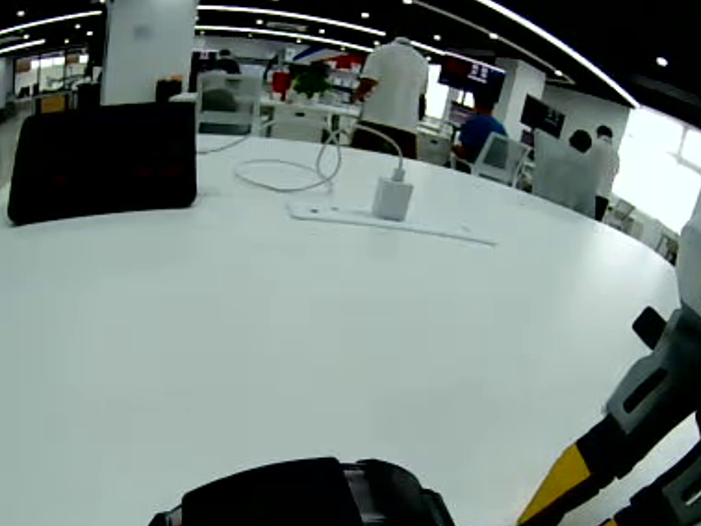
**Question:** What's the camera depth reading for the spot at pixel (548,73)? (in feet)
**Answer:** 18.1 feet

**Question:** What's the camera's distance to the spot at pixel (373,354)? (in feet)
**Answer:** 0.8 feet

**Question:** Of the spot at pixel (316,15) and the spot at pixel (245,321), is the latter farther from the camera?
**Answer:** No

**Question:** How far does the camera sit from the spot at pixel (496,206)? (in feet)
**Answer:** 2.7 feet

